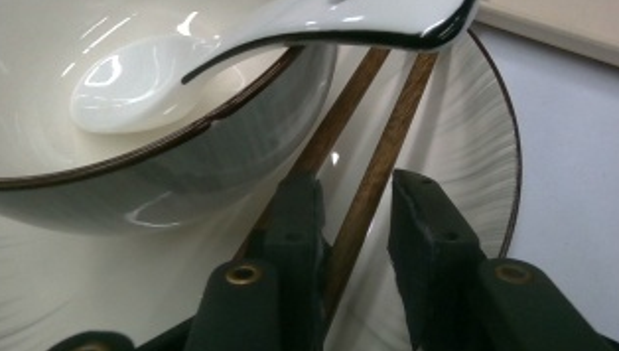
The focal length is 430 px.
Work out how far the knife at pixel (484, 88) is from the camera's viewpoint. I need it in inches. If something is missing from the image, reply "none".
none
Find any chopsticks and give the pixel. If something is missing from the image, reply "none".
(377, 158)
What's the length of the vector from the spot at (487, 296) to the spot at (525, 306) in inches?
Roughly 0.2 inches.
